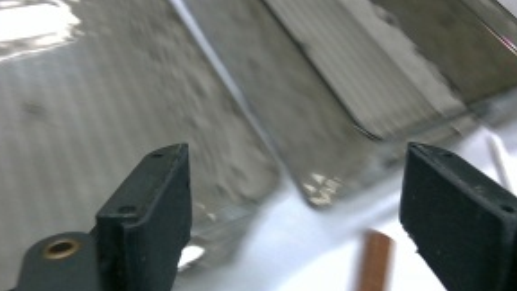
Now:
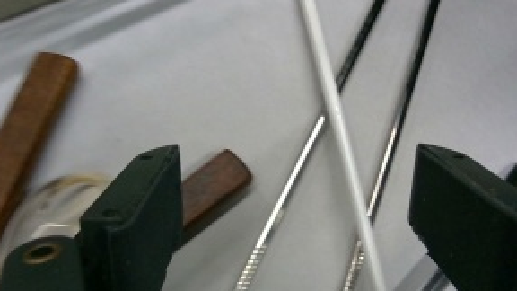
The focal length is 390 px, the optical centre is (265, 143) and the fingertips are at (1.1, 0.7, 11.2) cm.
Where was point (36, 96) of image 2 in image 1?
[376, 264]
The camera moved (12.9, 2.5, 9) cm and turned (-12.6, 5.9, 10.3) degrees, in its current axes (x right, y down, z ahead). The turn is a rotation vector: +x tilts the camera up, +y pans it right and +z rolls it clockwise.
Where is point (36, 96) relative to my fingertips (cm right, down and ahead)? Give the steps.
Same point in image 1: (376, 264)
Lens distortion: small
With the camera's turn undone = (376, 264) rotated by (12.6, -5.9, -10.3) degrees = (342, 157)
Parallax in x = 342 - 36 = 306 px
Pixels from centre = 342 - 265 = 77 px
Depth = (focal length * move right - pixels from centre * move ahead) / parallax = (390 * 12.9 - 77 * 9) / 306 = (5031 - 693) / 306 = 4338 / 306 = 14.2 cm
Right of the camera = (x - centre x) * depth / focal length = (36 - 265) * 14.2 / 390 = -8.3 cm
Down from the camera = (y - centre y) * depth / focal length = (96 - 143) * 14.2 / 390 = -1.7 cm
Offset = (right, down, depth) - fingertips = (-8.3, -1.7, 14.2) - (1.1, 0.7, 11.2) = (-9.4, -2.4, 3.0) cm
Between the fingers? no
